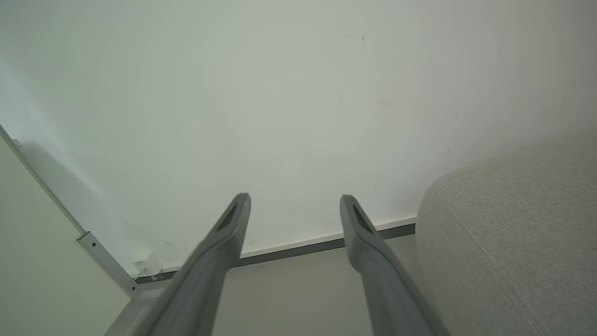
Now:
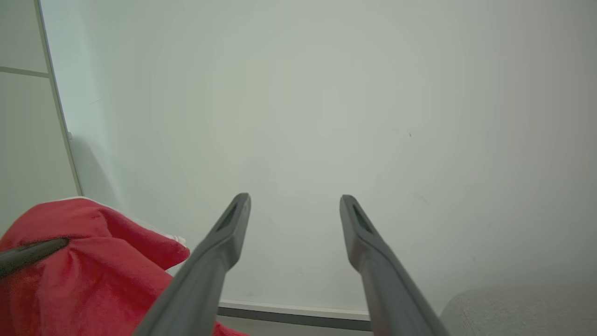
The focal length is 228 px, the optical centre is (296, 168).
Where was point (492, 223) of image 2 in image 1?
[459, 114]
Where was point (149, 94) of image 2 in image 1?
[79, 72]
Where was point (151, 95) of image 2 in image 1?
[82, 73]
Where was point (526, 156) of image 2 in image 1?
[482, 36]
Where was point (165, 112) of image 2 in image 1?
[104, 88]
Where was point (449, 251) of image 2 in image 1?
[423, 151]
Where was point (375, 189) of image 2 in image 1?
[342, 110]
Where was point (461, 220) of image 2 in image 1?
[430, 118]
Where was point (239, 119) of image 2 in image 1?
[183, 73]
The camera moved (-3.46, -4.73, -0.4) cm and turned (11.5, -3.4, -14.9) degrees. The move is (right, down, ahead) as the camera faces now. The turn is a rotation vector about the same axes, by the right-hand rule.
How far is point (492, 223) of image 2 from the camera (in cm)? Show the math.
In image 1: (459, 114)
Lens distortion: too large to triangulate
Estimated depth ≈ 52.4 cm
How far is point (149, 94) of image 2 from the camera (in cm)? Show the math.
In image 1: (79, 72)
Lens distortion: too large to triangulate
Estimated depth ≈ 66.3 cm
